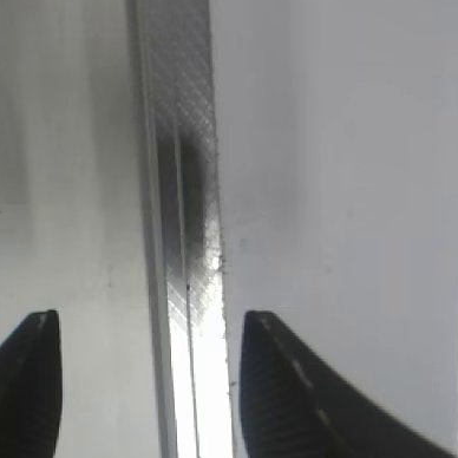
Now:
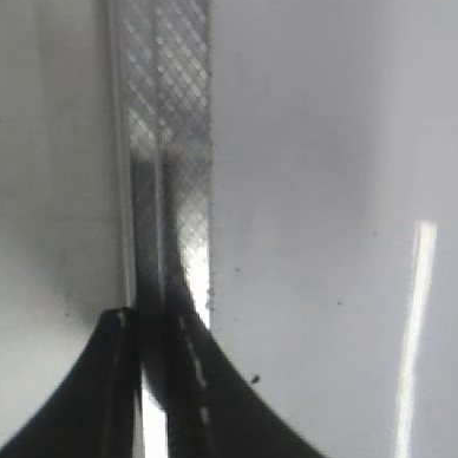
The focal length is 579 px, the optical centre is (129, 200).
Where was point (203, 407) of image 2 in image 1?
on the gripper
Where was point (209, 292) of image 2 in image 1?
[220, 260]
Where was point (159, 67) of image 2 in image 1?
[178, 86]
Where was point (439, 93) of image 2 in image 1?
[393, 108]
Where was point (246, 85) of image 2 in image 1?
[242, 100]
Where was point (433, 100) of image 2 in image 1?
[389, 113]
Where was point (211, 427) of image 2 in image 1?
on the gripper
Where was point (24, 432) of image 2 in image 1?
on the gripper
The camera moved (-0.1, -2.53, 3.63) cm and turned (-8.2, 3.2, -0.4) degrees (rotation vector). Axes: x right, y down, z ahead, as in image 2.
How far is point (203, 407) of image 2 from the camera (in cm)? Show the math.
Match in image 1: it moves with the camera, so can't triangulate
Depth by eye ≈ 8.1 cm
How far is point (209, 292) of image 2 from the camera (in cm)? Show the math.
Match in image 1: (220, 260)
Lens distortion: small
Corrected for the turn = (220, 260) rotated by (8.2, -3.2, 0.4) degrees = (187, 177)
Disparity in y = 177 − 292 = -115 px
Pixels from centre = 177 − 200 = -23 px
Depth = (focal length × move down − pixels from centre × move ahead) ÷ disparity = (579 × (-2.53) − (-23) × 3.63) ÷ (-115) = (-1464.87 − (-83.49)) ÷ (-115) = -1381.38 ÷ (-115) = 12.0 cm
